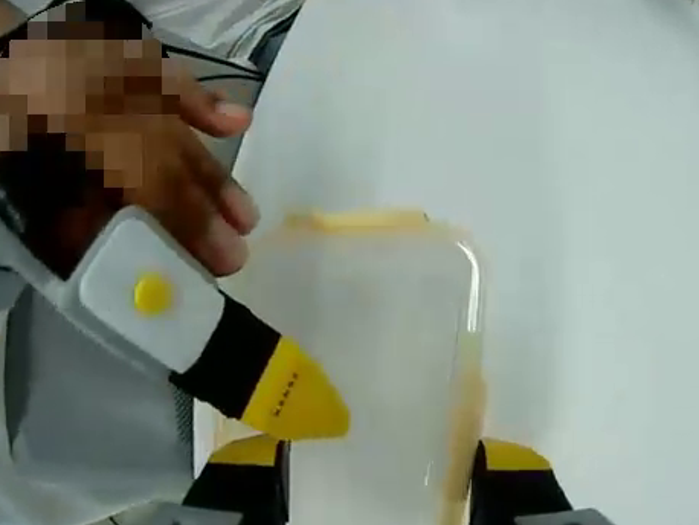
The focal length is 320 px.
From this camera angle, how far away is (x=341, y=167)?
0.800 ft

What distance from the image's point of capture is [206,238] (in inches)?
3.03

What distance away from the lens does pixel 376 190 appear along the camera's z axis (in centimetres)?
22.5

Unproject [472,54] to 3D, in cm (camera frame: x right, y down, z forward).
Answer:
(10.7, -19.3, 23.4)

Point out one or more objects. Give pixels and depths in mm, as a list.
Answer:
- yellow latches (357, 222): 223 mm

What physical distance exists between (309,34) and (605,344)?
1.471 feet

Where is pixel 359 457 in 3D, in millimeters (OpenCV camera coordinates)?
(4, 122, 176)

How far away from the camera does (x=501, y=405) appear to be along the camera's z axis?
0.154m

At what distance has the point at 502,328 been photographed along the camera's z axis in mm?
167

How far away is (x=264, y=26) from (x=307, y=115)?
44.8 centimetres

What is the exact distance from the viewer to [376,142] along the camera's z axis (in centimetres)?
23.8

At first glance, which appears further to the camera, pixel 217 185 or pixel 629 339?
pixel 629 339

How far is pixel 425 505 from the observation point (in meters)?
0.151

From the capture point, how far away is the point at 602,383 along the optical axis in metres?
0.133

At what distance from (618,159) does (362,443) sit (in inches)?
10.41

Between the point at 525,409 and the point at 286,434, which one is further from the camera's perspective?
the point at 525,409

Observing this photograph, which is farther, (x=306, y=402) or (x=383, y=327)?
(x=383, y=327)

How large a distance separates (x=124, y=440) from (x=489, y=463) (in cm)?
28.8
